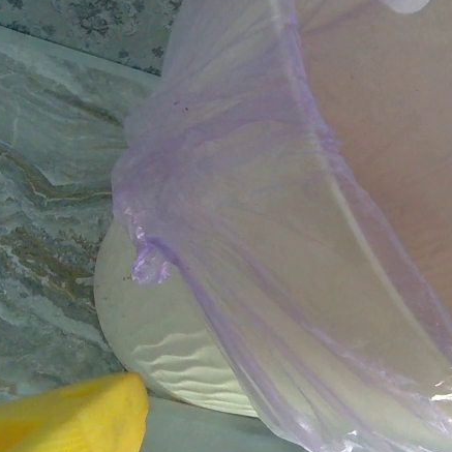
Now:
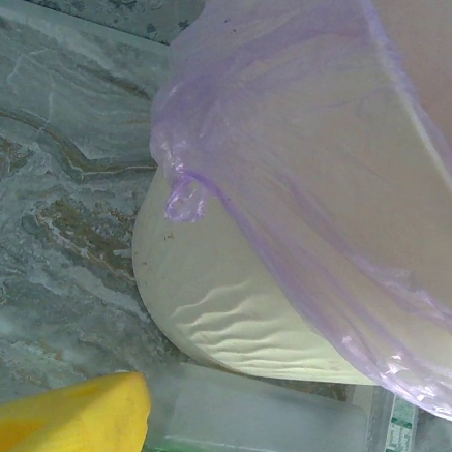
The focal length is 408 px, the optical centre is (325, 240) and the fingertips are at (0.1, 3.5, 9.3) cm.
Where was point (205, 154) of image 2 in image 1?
[164, 224]
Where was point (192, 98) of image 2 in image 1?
[151, 170]
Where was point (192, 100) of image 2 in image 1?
[151, 172]
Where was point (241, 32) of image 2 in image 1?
[192, 111]
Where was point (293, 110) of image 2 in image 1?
[242, 190]
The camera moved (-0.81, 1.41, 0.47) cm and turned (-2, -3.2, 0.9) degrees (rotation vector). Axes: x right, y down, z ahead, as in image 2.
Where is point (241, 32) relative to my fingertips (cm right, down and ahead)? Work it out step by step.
In image 1: (192, 111)
Lens distortion: small
Without the rotation = (192, 111) rotated by (2, 3.2, -0.9) degrees = (213, 99)
Parallax in y = 99 - 32 = 67 px
Pixels from centre = 99 - 240 = -141 px
Depth = (focal length * move down - pixels from centre * move ahead) / parallax = (408 * 1.41 - (-141) * 0.47) / 67 = (575.28 - (-66.27)) / 67 = 641.55 / 67 = 9.6 cm
Right of the camera = (x - centre x) * depth / focal length = (241 - 325) * 9.6 / 408 = -2.0 cm
Down from the camera = (y - centre y) * depth / focal length = (32 - 240) * 9.6 / 408 = -4.9 cm
From the fingertips = (right, down, depth) - fingertips = (-2.0, -4.9, 9.6) - (0.1, 3.5, 9.3) = (-2.1, -8.4, 0.3) cm
Between the fingers? no
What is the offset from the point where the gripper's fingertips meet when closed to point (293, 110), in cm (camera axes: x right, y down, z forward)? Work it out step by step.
In image 1: (242, 190)
Lens distortion: small
Without the rotation = (242, 190) rotated by (2, 3.2, -0.9) degrees = (264, 177)
Parallax in y = 177 - 110 = 67 px
Pixels from centre = 177 - 240 = -63 px
Depth = (focal length * move down - pixels from centre * move ahead) / parallax = (408 * 1.41 - (-63) * 0.47) / 67 = (575.28 - (-29.61)) / 67 = 604.89 / 67 = 9.0 cm
Right of the camera = (x - centre x) * depth / focal length = (293 - 325) * 9.0 / 408 = -0.7 cm
Down from the camera = (y - centre y) * depth / focal length = (110 - 240) * 9.0 / 408 = -2.9 cm
From the fingertips = (right, down, depth) - fingertips = (-0.7, -2.9, 9.0) - (0.1, 3.5, 9.3) = (-0.8, -6.4, -0.3) cm
Between the fingers? no
